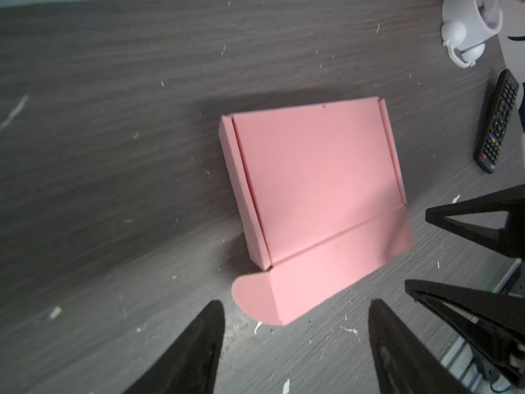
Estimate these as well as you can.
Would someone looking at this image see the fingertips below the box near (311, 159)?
Yes.
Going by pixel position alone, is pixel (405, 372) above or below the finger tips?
In the image, pixel (405, 372) is below the finger tips.
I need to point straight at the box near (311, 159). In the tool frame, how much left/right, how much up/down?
It's 1.5 cm to the right and 2.9 cm up in the gripper's frame.
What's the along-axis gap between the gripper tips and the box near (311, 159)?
Roughly 10.2 cm.
